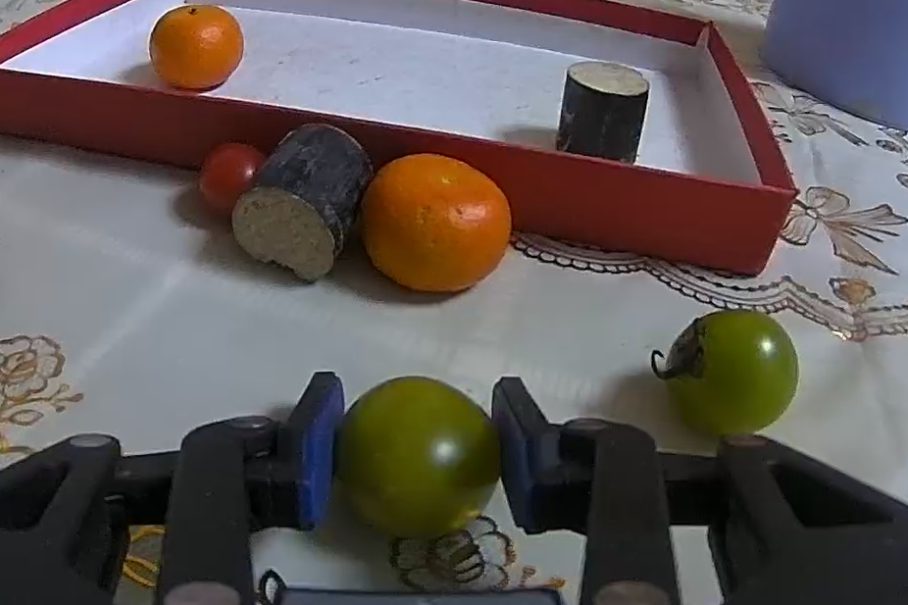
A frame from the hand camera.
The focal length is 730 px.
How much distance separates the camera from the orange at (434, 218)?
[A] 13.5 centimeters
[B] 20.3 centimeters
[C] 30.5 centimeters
B

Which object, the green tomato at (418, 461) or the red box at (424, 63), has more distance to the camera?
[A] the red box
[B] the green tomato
A

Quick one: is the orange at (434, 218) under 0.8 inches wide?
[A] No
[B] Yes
A

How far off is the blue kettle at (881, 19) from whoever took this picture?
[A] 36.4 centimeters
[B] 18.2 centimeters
A

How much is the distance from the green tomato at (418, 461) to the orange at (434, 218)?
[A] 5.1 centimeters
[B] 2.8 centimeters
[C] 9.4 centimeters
C

